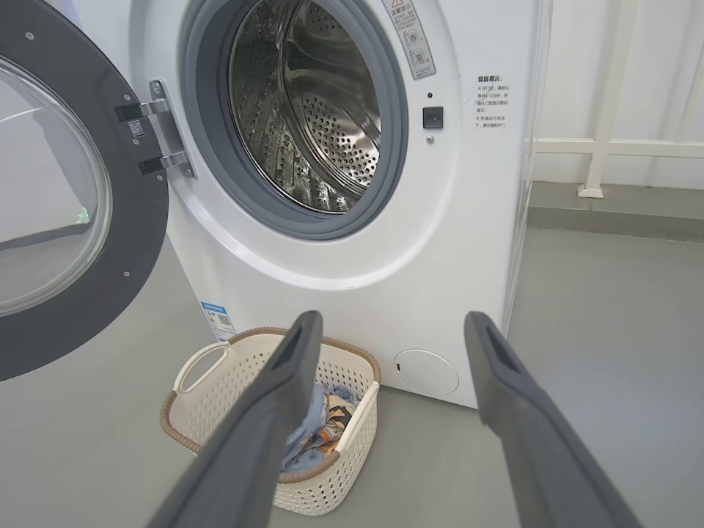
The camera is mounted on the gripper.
From the look of it, the point at (387, 168) is 40.8 centimeters from the camera.
The real-world distance between the basket seen at (221, 382) and the curtain seen at (663, 73) is approximately 120.6 centimeters.
Along the camera's viewing axis, the curtain seen at (663, 73) is 83.2 centimeters out.
Between the point at (181, 460) and the point at (174, 129), the distance is 48.4 centimeters.
The basket seen at (221, 382) has a depth from the camera of 57.3 centimeters.
From the lens, the point at (553, 163) is about 106.7 centimeters away.
The real-world distance between the point at (545, 228) and the point at (387, 168) is approximately 82.4 centimeters.
